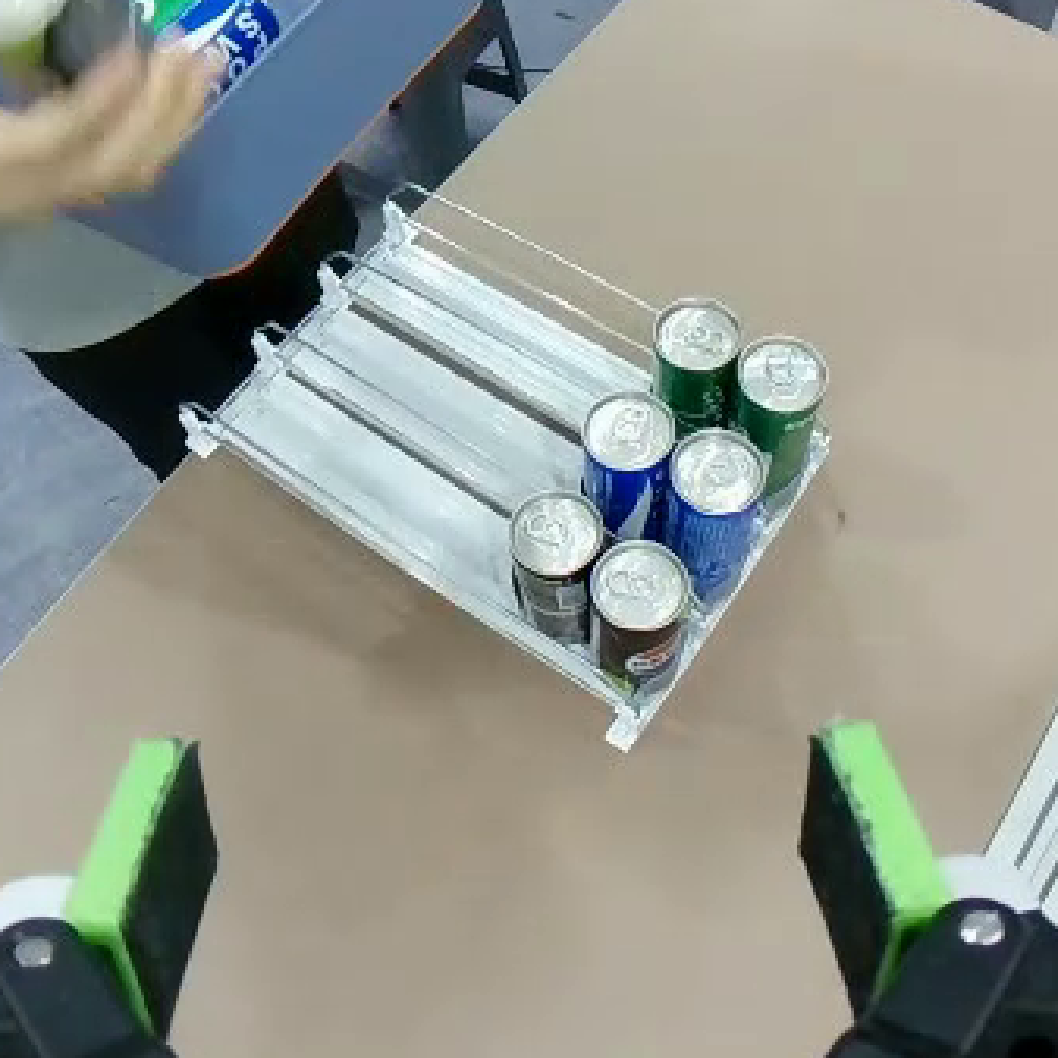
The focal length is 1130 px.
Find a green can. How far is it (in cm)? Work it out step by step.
Pixel: (780, 375)
Edge pixels: (739, 417), (817, 417)
Apparent size = 817 - 739 = 78 px
Real size ≈ 4.5 cm
Depth = focal length × real size / apparent size = 1130 × 4.5 / 78 = 65.2 cm
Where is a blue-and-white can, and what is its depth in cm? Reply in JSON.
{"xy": [237, 23], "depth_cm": 58.9}
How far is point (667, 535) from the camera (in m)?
0.641
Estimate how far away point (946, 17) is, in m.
0.978
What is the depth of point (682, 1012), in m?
0.576
